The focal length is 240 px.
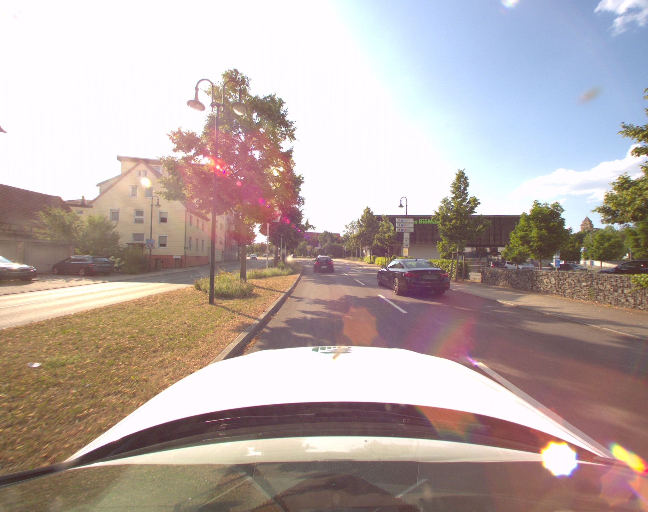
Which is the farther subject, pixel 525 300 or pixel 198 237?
pixel 198 237

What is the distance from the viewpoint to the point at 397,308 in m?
6.98

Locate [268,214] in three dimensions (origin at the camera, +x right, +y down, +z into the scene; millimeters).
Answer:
(-2508, -1623, 10047)

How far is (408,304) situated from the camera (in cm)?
740

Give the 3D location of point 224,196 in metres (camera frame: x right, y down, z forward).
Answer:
(-4.41, -2.42, 10.30)

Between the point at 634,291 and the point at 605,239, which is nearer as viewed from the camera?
the point at 634,291

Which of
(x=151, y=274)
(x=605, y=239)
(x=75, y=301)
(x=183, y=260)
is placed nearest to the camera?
(x=75, y=301)

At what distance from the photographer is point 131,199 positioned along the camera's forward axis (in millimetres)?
27786

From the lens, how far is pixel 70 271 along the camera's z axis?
17.3 metres

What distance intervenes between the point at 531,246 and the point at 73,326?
77.6 ft

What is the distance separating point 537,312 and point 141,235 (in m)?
35.0

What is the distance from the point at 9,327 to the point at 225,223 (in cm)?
4994

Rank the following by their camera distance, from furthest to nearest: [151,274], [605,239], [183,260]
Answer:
[605,239] → [183,260] → [151,274]

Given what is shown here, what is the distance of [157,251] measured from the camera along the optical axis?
92.3ft

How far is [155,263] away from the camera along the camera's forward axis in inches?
908

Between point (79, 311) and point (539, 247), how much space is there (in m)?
24.1

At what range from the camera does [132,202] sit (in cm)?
2774

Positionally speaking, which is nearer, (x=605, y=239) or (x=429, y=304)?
(x=429, y=304)

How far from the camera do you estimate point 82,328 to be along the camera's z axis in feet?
15.1

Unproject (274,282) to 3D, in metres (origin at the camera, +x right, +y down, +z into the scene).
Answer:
(-2.80, 1.44, 12.57)

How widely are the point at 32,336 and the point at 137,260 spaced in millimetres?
19939

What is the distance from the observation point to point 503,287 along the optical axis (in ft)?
34.3

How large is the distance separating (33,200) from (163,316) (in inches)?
1664
